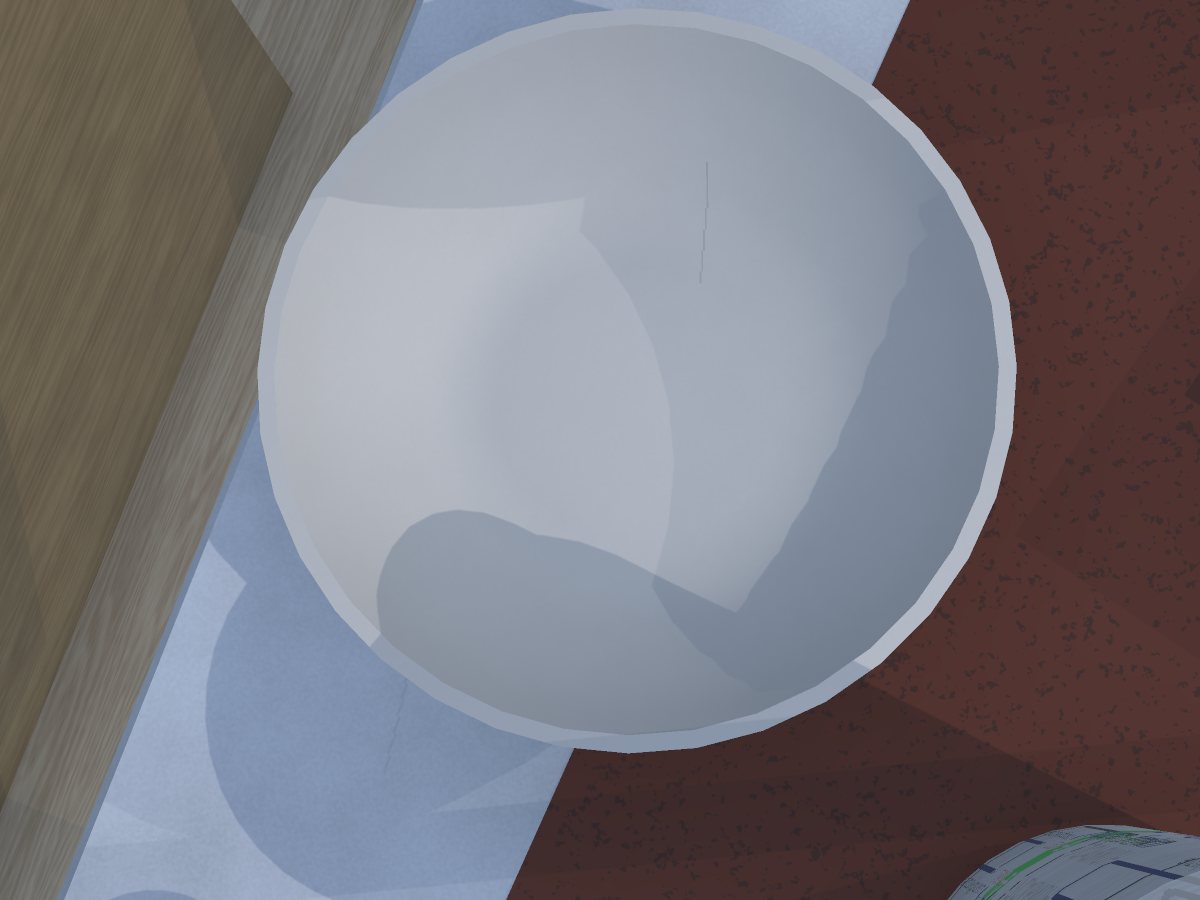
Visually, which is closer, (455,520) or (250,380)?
(455,520)

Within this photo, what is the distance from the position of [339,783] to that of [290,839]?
0.01 metres

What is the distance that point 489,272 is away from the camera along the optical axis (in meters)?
0.36

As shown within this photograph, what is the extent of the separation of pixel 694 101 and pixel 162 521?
0.91 meters

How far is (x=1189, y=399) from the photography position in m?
0.35

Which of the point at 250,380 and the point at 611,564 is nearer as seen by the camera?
the point at 611,564

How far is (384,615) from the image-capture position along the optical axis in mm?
326

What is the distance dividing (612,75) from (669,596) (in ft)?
0.32

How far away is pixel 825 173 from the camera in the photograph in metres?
0.34

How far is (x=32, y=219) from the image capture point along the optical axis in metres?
0.94

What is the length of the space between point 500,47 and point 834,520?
0.10 m

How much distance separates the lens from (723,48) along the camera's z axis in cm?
33.7

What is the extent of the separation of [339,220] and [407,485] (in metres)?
0.05

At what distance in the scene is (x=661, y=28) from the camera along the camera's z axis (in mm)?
336

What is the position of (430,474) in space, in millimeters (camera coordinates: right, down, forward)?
(-32, 5, 351)

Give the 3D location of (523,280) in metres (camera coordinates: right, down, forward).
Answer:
(-0.015, -0.032, 0.359)

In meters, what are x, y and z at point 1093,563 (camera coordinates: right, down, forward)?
(0.091, 0.021, 0.346)

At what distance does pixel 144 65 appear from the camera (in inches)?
39.69

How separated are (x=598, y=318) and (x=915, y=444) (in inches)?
2.55

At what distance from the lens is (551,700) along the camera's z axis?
0.33 metres
